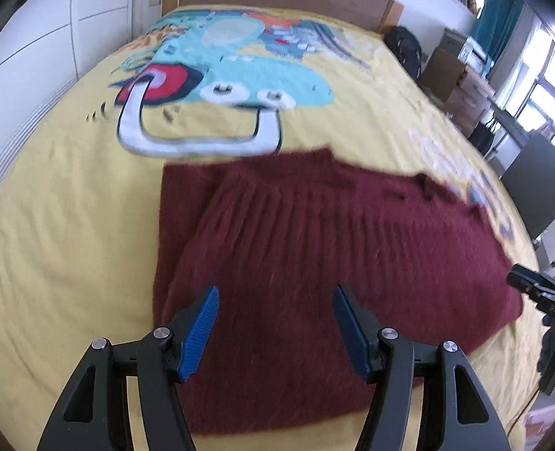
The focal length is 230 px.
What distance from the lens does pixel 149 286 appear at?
0.15 m

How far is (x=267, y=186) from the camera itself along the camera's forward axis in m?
0.20

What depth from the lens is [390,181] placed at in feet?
0.81

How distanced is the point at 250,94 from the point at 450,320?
41.5cm

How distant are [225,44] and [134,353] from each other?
767 millimetres

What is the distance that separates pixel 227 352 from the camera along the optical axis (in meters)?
0.12

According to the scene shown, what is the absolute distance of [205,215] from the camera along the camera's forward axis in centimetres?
16.6

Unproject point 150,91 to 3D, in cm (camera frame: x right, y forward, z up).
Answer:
(-22.1, 29.8, 23.6)

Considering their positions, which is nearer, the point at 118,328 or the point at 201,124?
the point at 118,328

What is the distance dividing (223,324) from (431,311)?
0.18 m

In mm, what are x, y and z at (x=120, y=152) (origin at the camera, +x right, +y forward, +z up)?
(-191, 217, 90)

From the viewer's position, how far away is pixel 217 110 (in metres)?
0.28

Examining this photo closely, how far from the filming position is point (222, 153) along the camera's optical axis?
23.8 centimetres

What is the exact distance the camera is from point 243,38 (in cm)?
59.2

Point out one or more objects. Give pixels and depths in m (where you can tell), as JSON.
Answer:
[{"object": "yellow bedspread", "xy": [63, 246]}, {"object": "dark red ribbed knit sweater", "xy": [309, 260], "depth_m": 0.166}]

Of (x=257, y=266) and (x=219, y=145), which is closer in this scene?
(x=257, y=266)

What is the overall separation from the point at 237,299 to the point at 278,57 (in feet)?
2.07

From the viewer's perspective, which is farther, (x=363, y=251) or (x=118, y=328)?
(x=363, y=251)
